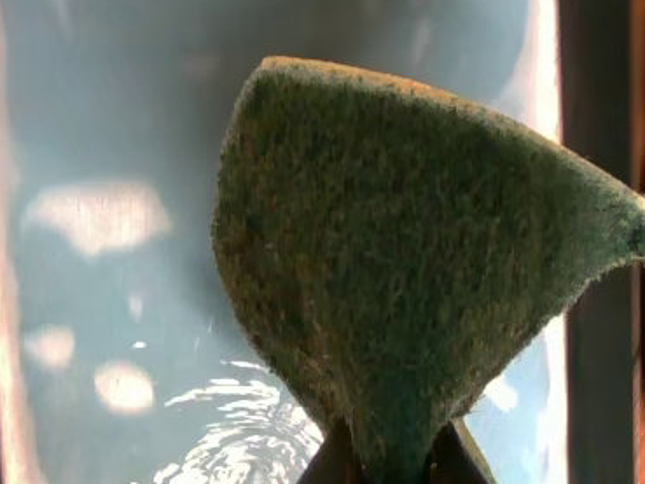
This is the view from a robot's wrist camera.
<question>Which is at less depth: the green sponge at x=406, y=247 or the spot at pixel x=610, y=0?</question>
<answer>The nearer one is the green sponge at x=406, y=247.</answer>
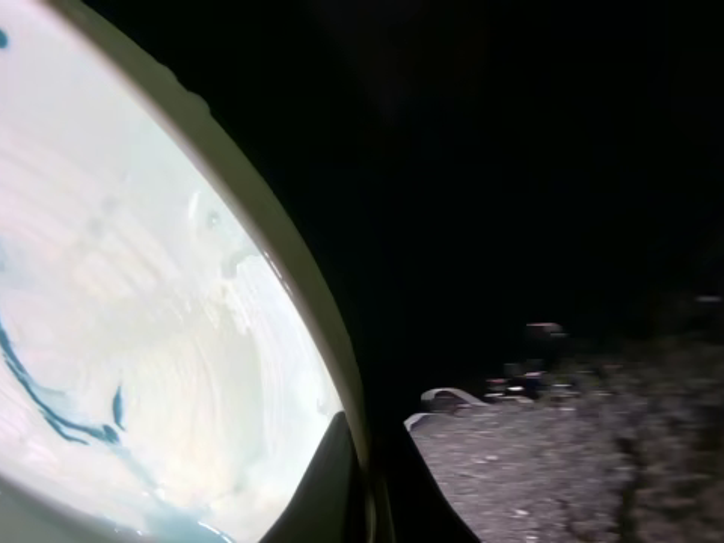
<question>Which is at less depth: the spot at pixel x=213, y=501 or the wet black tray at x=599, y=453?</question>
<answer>The nearer one is the wet black tray at x=599, y=453.</answer>
